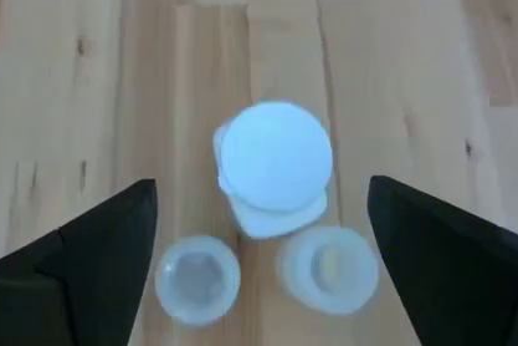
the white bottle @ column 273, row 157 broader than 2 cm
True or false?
True
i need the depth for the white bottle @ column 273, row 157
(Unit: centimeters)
Roughly 13.7 cm
